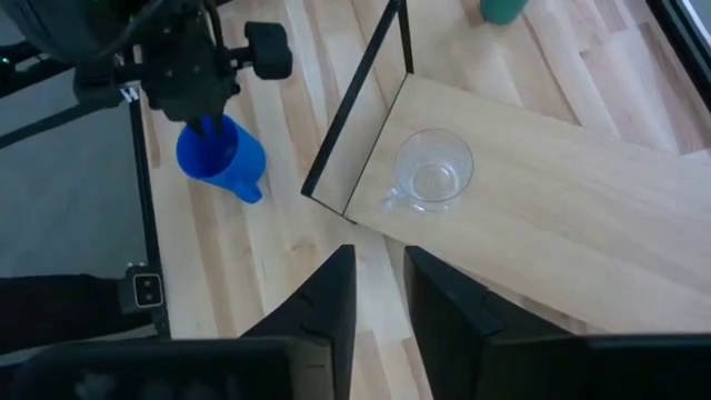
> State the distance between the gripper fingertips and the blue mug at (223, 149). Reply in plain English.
It measures 17.2 in.
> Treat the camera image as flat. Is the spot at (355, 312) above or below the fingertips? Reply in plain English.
The spot at (355, 312) appears below the fingertips in the camera image.
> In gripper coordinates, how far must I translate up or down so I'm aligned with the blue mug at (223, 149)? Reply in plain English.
Shift 2.2 in down.
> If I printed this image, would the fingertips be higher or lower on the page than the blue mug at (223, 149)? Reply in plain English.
The fingertips are lower in the image.
